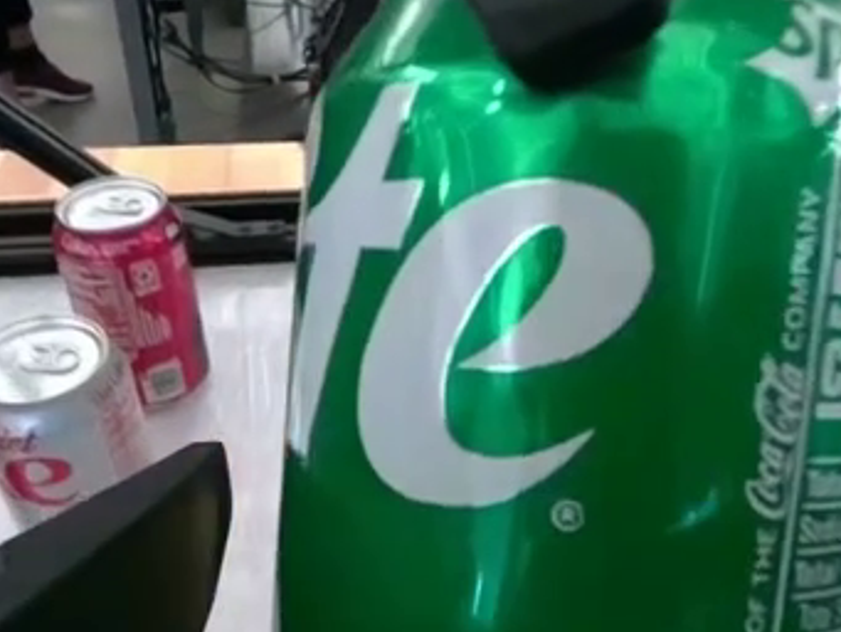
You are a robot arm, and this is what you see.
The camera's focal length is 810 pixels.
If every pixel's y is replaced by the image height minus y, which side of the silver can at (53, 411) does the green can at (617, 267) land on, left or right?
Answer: right
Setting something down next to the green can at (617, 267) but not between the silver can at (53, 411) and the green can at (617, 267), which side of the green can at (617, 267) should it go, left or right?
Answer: right
